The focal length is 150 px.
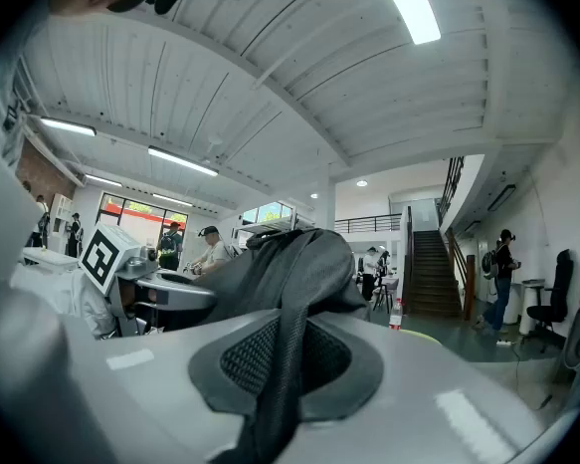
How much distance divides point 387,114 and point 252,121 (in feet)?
5.148

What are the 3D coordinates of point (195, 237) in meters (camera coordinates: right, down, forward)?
(-3.585, 0.202, 5.136)

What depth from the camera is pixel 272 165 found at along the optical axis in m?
2.526

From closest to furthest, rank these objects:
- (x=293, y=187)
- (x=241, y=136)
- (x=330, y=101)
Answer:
(x=330, y=101), (x=241, y=136), (x=293, y=187)

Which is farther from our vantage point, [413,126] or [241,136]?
[241,136]

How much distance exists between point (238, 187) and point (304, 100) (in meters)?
2.657

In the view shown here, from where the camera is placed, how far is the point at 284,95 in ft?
3.833

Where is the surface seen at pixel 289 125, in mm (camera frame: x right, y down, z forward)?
(-12, -1311, 1632)

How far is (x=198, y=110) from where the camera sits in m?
1.348

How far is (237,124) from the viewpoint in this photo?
163.5 cm

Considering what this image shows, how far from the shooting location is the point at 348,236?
7.539 m

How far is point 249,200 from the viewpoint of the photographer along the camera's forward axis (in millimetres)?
4000

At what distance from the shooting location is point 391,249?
19.335ft

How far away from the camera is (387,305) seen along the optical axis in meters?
2.717

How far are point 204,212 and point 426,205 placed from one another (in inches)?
397.64

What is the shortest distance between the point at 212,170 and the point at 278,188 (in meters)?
1.442

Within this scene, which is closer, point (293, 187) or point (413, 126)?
point (413, 126)

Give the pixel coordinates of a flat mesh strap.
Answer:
[281, 377]
